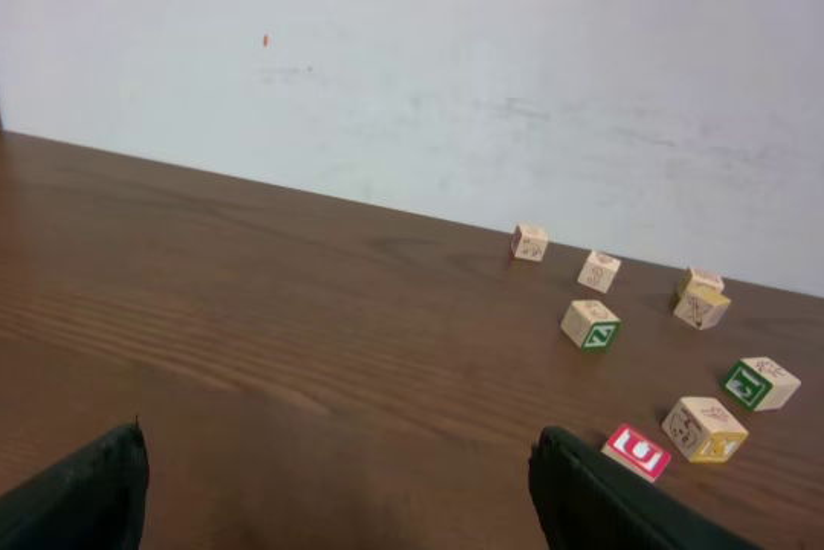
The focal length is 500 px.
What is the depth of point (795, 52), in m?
0.460
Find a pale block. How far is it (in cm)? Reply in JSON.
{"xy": [705, 430], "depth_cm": 31.8}
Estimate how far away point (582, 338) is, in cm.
41.9
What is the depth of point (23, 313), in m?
0.361
